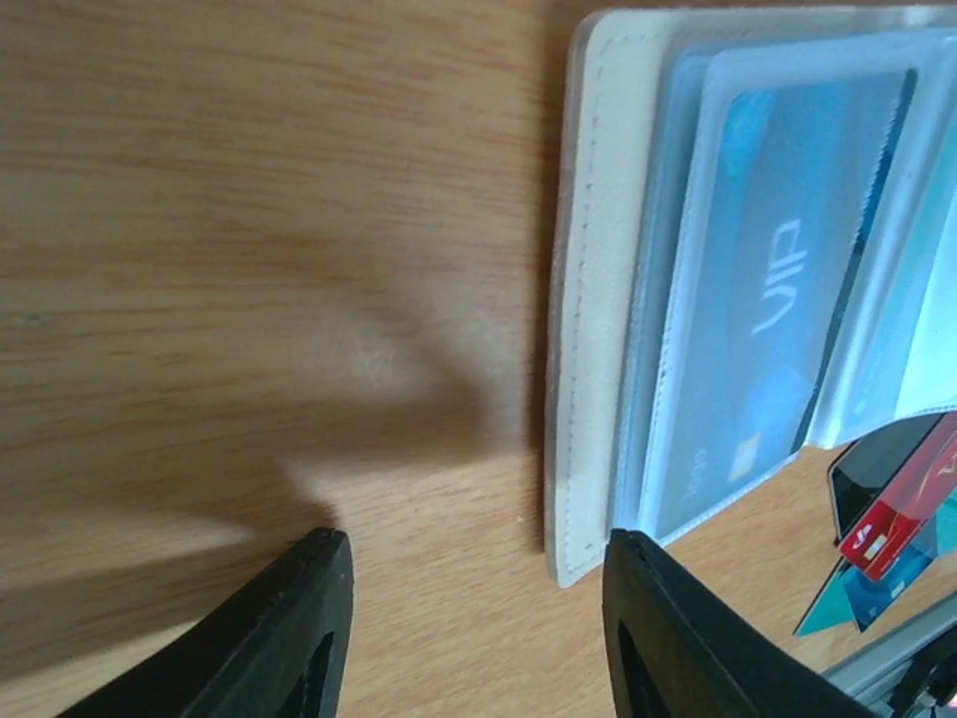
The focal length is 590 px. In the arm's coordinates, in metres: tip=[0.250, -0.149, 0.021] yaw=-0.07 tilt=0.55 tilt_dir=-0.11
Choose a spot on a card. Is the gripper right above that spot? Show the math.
Card: pixel (878, 539)
Going straight down, the gripper lands at: (440, 513)
Error right in the image ≈ 0.183 m
Error up in the image ≈ -0.091 m
Image right, in the arm's axes = (cos(yaw), sin(yaw)) = (cos(-0.07), sin(-0.07)) = (0.998, -0.070)
Image up, in the arm's axes = (-sin(yaw), cos(yaw)) = (0.070, 0.998)
Move = error right × image right + error up × image up = 0.183 × (0.998, -0.070) + (-0.091) × (0.070, 0.998) = (0.176, -0.104) m
New position = tip + move = (0.250, -0.149) + (0.176, -0.104) = (0.426, -0.253) m
Distance to move = √(0.176² + (-0.104)²) = 0.204 m
Lined up (within 0.02 m)? 0.204 ≥ 0.02, so no
